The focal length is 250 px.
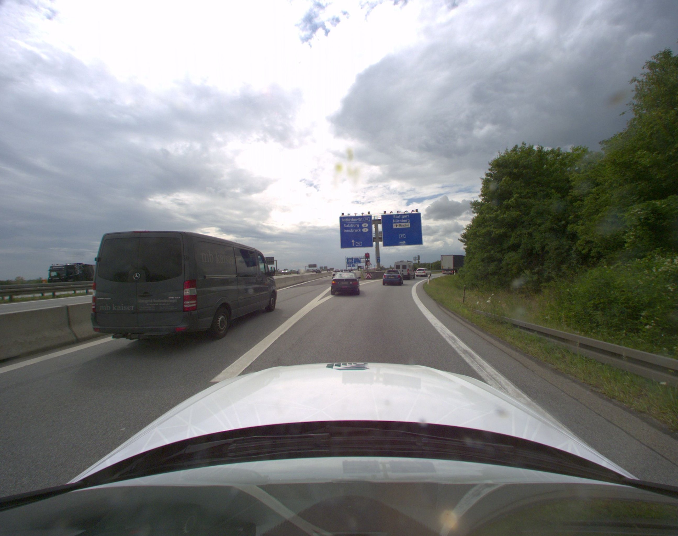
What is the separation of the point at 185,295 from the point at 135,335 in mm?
1057

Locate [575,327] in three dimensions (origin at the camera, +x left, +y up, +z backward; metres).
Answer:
(-6.44, -1.68, -7.06)

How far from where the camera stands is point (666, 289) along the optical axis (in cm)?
550

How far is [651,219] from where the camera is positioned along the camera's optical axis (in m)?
6.89

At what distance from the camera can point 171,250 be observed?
14.1 feet

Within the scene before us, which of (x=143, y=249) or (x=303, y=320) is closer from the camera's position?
(x=143, y=249)

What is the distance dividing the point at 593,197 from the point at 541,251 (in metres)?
3.72

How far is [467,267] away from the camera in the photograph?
22.9 metres

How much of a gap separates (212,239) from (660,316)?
9.96 m

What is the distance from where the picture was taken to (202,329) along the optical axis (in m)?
5.04

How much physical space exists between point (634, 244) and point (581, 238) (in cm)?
298

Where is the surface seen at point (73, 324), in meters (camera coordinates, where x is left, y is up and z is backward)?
(3.77, -0.80, -3.53)

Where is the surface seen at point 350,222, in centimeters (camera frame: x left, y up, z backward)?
(-114, 764, -4486)

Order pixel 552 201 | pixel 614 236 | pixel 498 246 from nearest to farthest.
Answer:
pixel 614 236 < pixel 552 201 < pixel 498 246

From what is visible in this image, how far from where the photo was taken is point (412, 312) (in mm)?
8517

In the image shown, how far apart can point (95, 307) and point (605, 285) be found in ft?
35.5

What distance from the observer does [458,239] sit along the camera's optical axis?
24.5 metres

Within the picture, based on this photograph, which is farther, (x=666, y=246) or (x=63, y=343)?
(x=666, y=246)

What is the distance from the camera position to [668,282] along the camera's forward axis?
212 inches

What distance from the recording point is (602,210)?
9297 millimetres

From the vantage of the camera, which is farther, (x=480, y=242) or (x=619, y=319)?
(x=480, y=242)

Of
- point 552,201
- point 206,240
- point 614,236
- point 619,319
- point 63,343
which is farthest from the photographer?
point 552,201

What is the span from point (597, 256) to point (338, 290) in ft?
39.0
